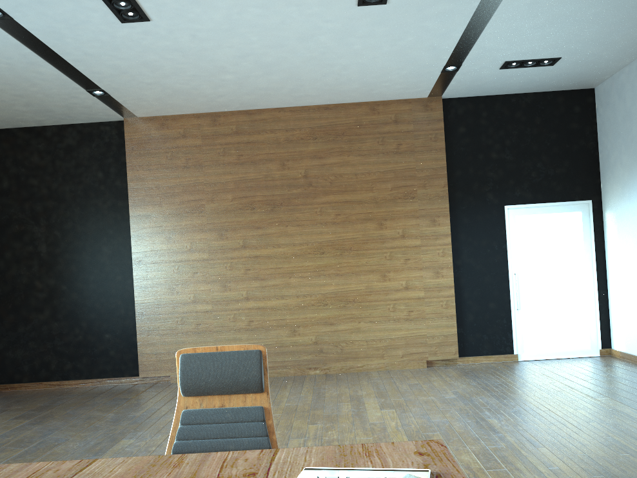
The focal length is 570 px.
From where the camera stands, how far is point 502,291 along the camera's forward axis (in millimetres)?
7900

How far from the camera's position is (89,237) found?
26.5 feet

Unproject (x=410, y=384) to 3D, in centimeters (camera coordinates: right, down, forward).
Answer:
(109, 174, 672)

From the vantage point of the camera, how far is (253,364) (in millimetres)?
2403

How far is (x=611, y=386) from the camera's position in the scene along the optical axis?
237 inches

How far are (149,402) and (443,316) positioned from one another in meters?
3.97

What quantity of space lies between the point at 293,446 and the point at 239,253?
3.76 metres

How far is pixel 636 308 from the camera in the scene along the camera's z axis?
715 centimetres

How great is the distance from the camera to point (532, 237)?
7958 mm

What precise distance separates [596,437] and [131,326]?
602 cm

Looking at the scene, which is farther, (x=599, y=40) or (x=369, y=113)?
(x=369, y=113)

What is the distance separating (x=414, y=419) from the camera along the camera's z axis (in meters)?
5.18

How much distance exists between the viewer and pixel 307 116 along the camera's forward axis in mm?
8002

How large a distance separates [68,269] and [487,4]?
6.32 m

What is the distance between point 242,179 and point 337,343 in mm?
2619

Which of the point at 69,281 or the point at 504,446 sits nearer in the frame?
the point at 504,446

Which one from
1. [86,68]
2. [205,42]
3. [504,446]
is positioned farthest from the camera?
[86,68]

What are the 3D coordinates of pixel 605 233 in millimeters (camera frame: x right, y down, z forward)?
(3959, -78, 7890)

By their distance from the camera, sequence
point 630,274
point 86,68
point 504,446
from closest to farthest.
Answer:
point 504,446 < point 86,68 < point 630,274

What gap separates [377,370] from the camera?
7.75 meters

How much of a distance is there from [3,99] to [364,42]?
4.39 meters

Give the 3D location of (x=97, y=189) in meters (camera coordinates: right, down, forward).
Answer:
(-3.11, -0.70, 8.11)

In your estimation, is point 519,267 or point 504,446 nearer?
point 504,446
